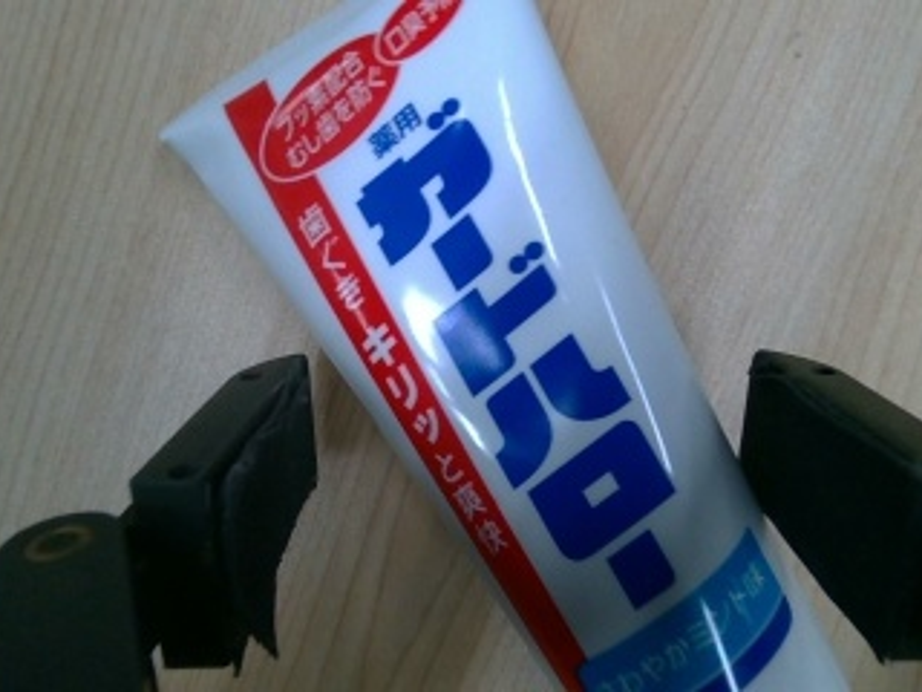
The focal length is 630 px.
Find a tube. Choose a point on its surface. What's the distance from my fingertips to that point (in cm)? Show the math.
Where the fingertips would meet: at (523, 382), depth ≈ 11.2 cm
Tube: at (499, 333), depth ≈ 8.7 cm
Ahead = object depth - fingertip depth = 8.7 - 11.2 = -2.5 cm
Right of the fingertips ≈ -0.5 cm
Down from the fingertips ≈ -0.8 cm
Straight-line distance = sqrt(ahead^2 + right^2 + down^2) = sqrt((-2.5)^2 + (-0.5)^2 + (-0.8)^2) = 2.7 cm
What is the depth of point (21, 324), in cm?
10.8
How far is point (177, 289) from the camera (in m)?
0.11
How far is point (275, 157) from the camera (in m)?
0.09
